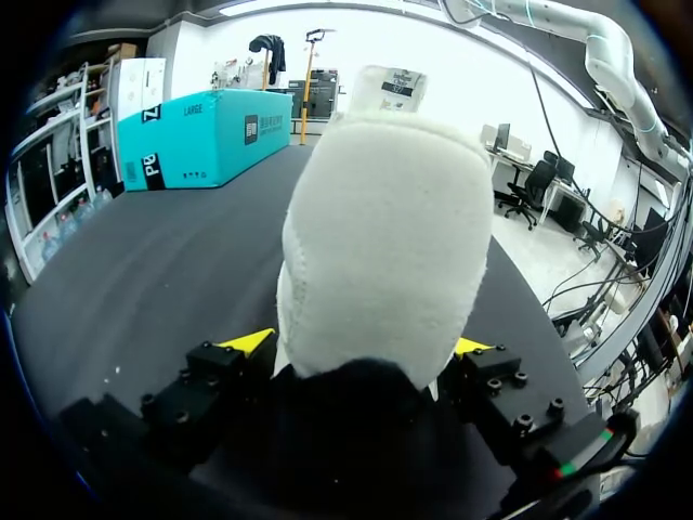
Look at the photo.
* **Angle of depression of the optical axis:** 38 deg
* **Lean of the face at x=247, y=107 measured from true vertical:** 1 deg
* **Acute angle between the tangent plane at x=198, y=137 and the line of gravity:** 2 deg
